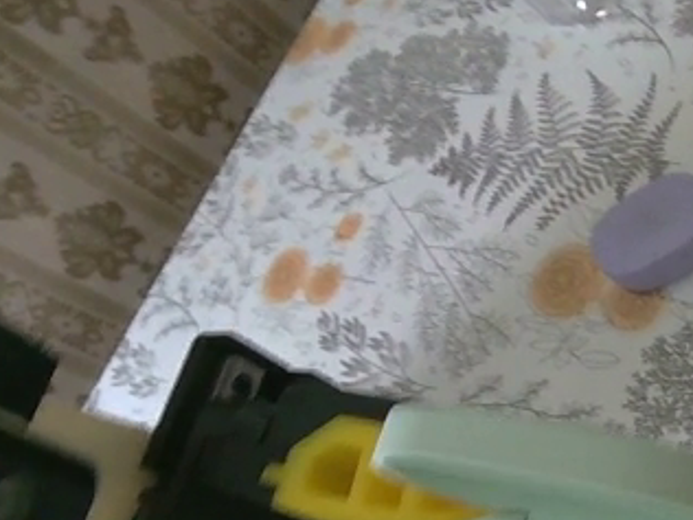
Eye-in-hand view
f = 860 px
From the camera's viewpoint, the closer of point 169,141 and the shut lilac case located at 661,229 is the shut lilac case located at 661,229.
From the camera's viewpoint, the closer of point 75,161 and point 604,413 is point 604,413.
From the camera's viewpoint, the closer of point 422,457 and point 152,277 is point 422,457.
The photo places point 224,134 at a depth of 781 mm.
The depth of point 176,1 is 735 mm.
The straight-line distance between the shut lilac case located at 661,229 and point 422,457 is 269 mm.
